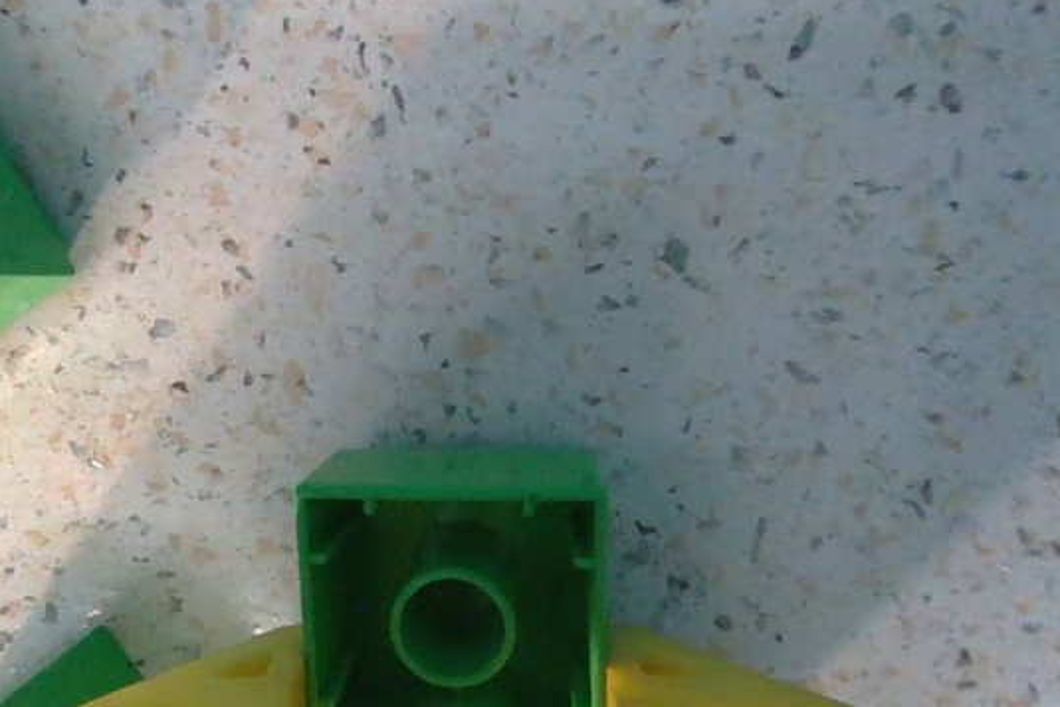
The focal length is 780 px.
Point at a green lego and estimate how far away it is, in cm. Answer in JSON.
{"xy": [452, 563], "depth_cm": 8.2}
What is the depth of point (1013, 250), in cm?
8.9
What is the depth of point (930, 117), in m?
0.089
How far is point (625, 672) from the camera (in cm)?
7.9
